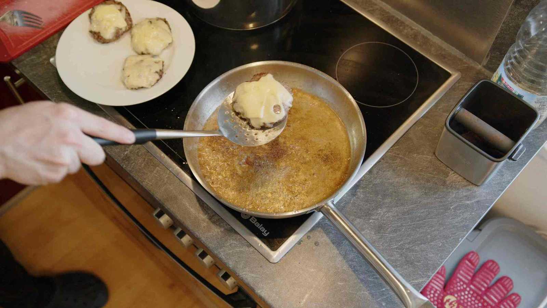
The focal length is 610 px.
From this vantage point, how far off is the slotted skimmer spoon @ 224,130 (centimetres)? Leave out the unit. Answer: 88.4
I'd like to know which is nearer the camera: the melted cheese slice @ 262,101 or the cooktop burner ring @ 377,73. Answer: melted cheese slice
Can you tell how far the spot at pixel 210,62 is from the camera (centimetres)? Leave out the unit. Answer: 102.0
